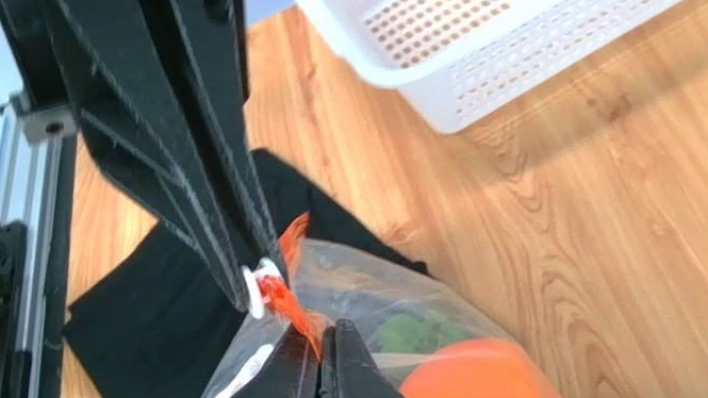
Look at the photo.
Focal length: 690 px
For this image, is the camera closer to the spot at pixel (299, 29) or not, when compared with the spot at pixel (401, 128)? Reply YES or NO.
NO

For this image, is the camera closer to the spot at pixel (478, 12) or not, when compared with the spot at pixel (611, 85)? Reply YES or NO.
NO

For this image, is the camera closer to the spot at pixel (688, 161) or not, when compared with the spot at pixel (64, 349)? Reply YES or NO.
YES

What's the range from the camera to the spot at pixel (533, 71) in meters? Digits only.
0.506

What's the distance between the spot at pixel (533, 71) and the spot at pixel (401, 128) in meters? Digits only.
0.109

